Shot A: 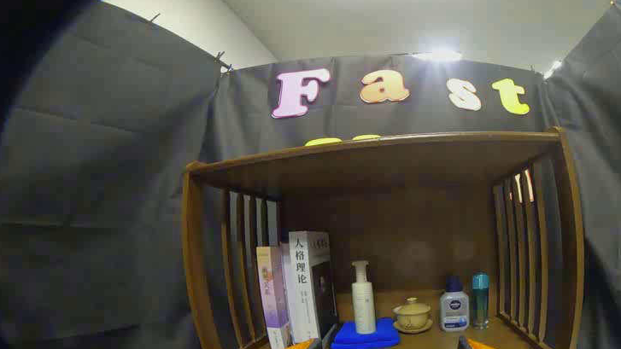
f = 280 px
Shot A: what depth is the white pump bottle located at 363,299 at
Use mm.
The depth is 495 mm.
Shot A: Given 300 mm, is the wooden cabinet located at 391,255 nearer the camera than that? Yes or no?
No
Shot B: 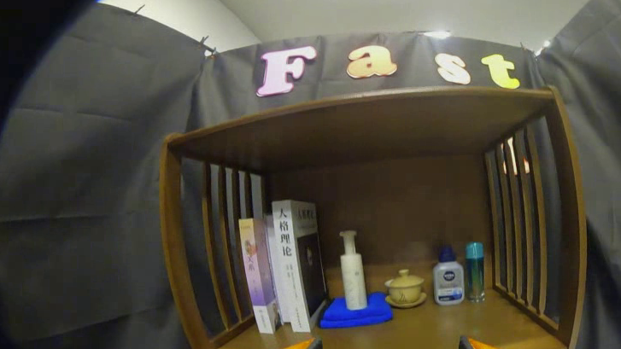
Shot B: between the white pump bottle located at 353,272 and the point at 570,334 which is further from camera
The white pump bottle located at 353,272 is more distant.
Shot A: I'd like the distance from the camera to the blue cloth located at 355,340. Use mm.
Looks like 424 mm.
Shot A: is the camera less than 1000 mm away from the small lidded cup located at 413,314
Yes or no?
Yes
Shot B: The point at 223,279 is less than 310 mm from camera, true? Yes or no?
No
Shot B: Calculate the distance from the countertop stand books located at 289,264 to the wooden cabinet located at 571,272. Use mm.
423 mm
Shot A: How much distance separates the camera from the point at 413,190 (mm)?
636 mm.
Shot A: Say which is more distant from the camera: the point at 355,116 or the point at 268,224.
The point at 355,116, I'd say.
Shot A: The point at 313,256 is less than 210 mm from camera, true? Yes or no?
No
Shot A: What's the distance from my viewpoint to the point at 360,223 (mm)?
It's 656 mm away.
